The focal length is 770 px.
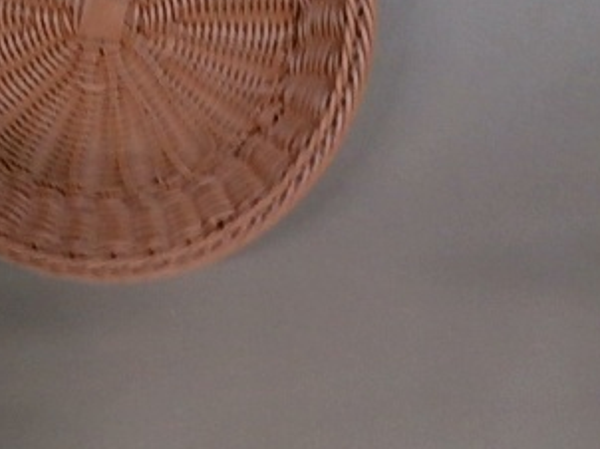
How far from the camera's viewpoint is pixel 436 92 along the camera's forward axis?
49.0cm

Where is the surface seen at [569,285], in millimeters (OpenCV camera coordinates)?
(176, 41, 541)

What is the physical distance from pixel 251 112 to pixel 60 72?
0.379 ft

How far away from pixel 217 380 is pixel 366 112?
0.682 feet

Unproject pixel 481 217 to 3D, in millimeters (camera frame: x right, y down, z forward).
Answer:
(115, -4, 519)

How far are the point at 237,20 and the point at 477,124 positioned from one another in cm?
16.4

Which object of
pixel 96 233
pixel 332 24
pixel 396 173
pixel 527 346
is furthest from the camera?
pixel 527 346

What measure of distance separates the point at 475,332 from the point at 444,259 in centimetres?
6.0

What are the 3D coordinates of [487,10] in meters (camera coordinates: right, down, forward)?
(0.109, -0.127, 0.479)

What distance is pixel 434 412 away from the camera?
22.03 inches

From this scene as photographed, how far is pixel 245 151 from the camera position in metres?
0.463

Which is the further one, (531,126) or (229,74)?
(531,126)

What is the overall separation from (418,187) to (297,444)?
0.664 feet

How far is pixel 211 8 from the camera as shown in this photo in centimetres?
44.3

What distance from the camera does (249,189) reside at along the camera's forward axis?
45.1 cm

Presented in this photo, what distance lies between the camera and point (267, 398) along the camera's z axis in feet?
1.779

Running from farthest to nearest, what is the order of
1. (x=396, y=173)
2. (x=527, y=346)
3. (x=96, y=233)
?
(x=527, y=346), (x=396, y=173), (x=96, y=233)

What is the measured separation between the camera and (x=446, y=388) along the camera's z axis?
0.555 meters

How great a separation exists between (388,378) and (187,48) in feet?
0.867

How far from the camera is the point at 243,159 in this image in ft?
1.516

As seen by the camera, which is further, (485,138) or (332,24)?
(485,138)

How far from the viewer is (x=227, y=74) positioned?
45.6 centimetres

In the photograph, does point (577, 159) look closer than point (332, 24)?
No
